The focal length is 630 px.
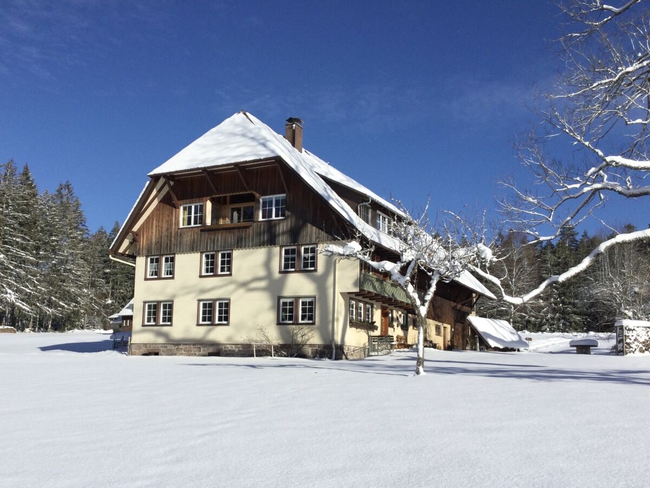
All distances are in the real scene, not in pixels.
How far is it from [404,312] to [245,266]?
9.86 metres

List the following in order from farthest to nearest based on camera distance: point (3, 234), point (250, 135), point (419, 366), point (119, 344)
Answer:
1. point (3, 234)
2. point (119, 344)
3. point (250, 135)
4. point (419, 366)

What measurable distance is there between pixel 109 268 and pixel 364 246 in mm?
57599

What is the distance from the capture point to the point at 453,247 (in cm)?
1939

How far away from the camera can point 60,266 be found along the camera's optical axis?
63750 millimetres

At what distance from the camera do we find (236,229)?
30484 millimetres

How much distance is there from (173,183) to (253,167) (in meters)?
4.96

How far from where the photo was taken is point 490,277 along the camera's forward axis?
38.0 ft

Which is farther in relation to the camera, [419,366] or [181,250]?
[181,250]

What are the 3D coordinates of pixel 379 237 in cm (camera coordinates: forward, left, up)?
(2862, -249, 28)

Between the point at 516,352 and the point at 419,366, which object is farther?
the point at 516,352

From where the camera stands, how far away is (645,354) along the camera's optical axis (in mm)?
27266

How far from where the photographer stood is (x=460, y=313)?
139 ft

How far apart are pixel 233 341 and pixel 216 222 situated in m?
6.11

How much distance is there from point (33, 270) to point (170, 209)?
3200 cm

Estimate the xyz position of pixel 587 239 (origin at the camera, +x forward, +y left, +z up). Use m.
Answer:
(79.69, -33.18, 0.58)

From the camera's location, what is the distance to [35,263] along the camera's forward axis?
61.3 metres

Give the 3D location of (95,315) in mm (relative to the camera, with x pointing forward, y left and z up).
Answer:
(72438, 26311, -8232)

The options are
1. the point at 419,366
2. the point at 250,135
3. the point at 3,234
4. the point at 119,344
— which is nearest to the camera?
the point at 419,366

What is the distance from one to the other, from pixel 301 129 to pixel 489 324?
17595 millimetres

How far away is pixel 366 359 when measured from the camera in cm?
2567

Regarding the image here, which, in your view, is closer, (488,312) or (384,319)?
(384,319)

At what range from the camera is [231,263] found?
100 ft
